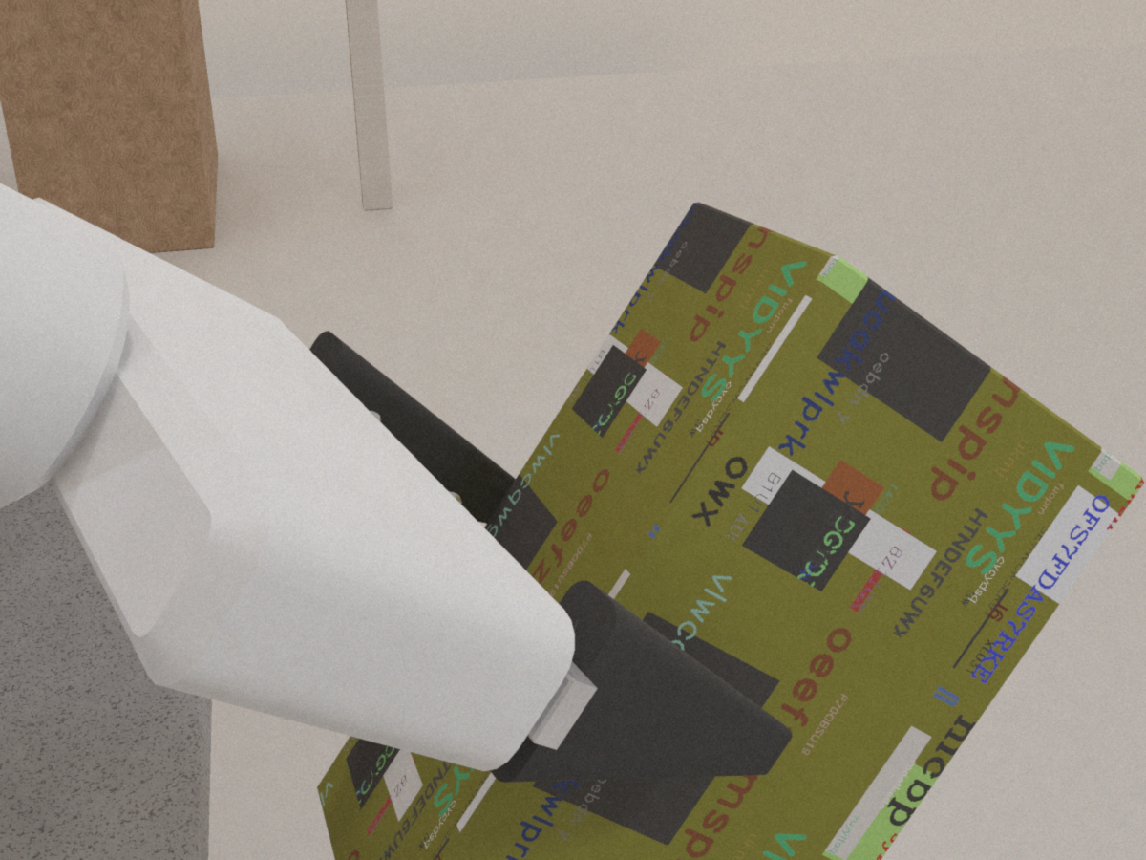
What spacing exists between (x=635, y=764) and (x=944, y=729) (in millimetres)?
100

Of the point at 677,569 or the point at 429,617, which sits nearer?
the point at 429,617

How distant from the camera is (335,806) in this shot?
1.046 feet

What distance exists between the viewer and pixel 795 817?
291mm

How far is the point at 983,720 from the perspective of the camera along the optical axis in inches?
58.28

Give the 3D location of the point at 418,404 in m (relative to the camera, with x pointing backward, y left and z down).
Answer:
(-0.302, 0.034, -0.006)

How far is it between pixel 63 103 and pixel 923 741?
2.826m

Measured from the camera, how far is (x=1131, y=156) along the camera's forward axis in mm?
3570

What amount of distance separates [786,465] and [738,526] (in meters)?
0.015

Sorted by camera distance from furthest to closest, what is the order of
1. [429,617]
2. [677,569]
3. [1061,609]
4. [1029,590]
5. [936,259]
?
[936,259]
[1061,609]
[1029,590]
[677,569]
[429,617]

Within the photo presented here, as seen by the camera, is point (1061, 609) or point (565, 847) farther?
point (1061, 609)

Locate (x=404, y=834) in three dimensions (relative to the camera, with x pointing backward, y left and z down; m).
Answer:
(-0.284, 0.035, 0.085)

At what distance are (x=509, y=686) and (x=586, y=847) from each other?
0.102 metres

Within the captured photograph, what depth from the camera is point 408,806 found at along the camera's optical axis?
0.949ft

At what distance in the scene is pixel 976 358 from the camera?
27.0 cm

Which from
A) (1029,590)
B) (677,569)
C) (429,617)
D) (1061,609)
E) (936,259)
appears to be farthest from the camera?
(936,259)

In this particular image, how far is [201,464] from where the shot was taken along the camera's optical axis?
16.9 cm

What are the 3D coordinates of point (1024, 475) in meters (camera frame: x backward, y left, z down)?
(-0.282, -0.094, 0.009)

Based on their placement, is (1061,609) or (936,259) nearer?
(1061,609)

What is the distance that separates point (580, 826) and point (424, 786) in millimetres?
36

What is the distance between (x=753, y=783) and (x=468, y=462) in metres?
0.096

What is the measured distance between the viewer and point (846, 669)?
0.283 meters

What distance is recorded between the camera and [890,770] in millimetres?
295
